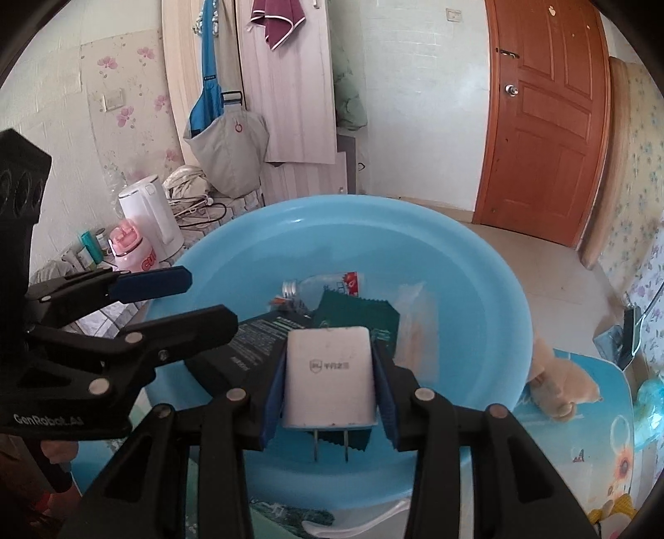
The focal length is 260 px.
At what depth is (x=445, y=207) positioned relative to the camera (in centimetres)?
140.1

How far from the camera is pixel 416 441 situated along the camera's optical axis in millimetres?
62

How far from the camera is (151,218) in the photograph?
0.483m

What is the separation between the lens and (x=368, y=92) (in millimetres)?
1099

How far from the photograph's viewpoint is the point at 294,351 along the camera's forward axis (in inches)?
4.18

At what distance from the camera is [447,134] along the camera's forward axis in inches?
44.10

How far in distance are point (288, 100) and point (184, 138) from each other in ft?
1.169

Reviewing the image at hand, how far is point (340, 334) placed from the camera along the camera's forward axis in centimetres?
10.9

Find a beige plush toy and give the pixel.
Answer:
[556,386]

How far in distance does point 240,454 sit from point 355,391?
0.173 ft

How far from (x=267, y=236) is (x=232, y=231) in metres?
0.035

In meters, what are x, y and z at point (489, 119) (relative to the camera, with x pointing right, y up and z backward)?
(0.856, 0.859, -0.953)

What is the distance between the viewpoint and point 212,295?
0.641 ft

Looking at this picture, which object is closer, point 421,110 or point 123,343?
point 123,343

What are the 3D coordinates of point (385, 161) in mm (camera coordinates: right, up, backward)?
(335, 699, -1359)

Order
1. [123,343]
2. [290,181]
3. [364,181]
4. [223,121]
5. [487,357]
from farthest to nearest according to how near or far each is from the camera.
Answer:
[364,181] → [290,181] → [223,121] → [487,357] → [123,343]

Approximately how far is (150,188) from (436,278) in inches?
23.17

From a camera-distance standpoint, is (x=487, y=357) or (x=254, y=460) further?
(x=487, y=357)
